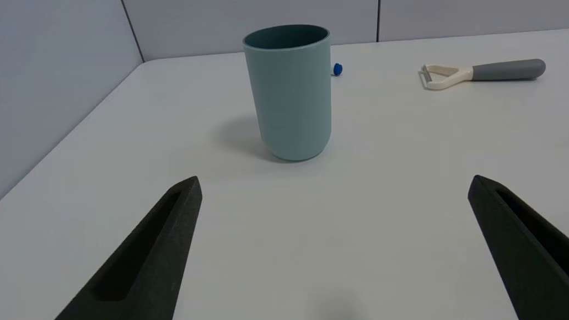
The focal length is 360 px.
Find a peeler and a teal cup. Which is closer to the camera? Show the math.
Peeler: at (524, 69), depth ≈ 42.9 cm
Teal cup: at (286, 50), depth ≈ 26.2 cm
Compare the depths: 26.2 < 42.9
Answer: teal cup
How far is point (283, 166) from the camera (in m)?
0.335
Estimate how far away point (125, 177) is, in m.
0.340
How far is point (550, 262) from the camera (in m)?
0.081
